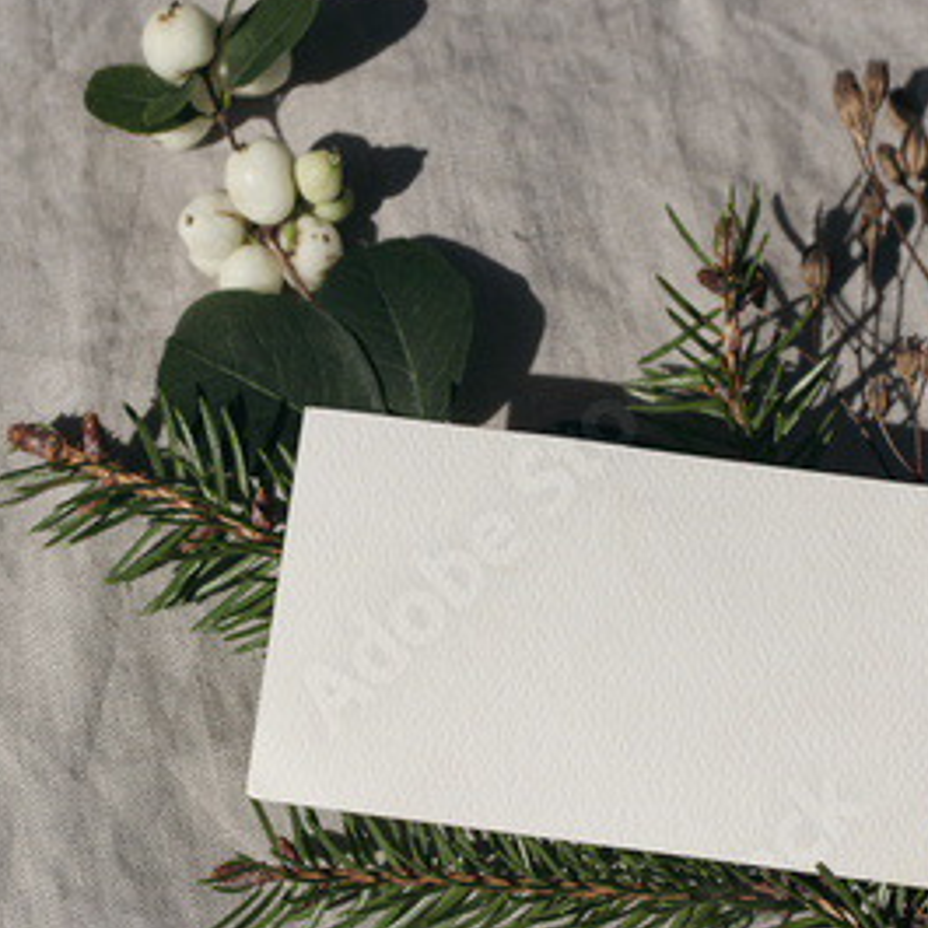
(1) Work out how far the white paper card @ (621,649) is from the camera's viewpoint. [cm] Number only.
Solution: 26.3
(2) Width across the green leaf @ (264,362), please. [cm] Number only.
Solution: 2.0
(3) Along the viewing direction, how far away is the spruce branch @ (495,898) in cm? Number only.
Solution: 27.1
